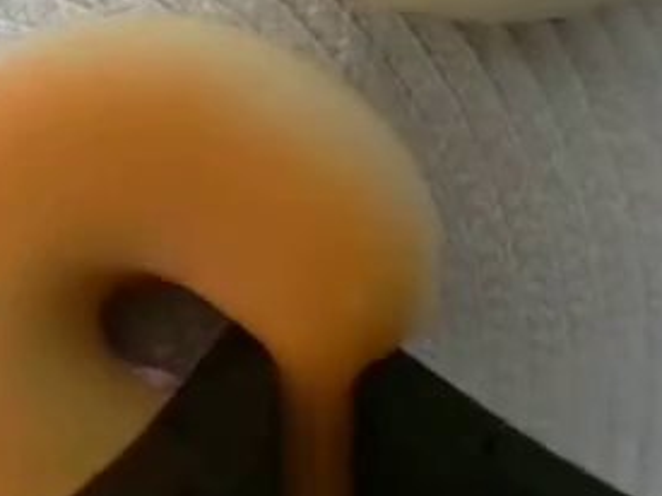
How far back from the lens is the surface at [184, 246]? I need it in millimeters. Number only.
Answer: 86
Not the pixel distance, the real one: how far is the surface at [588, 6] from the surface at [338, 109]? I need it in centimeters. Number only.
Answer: 3.1
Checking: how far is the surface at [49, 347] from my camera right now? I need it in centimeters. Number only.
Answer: 10.0
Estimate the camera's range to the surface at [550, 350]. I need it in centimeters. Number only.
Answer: 11.3
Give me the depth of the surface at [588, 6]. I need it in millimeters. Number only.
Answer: 91
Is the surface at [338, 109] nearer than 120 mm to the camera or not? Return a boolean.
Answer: true
